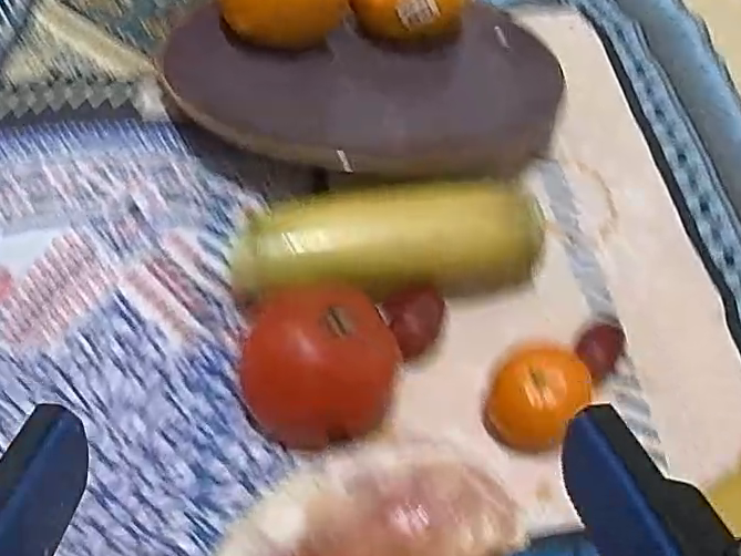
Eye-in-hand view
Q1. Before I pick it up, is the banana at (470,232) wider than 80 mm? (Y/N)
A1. N

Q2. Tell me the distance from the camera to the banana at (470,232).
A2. 235 mm

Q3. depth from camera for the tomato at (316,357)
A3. 192 mm

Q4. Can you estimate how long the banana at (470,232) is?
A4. 109 mm

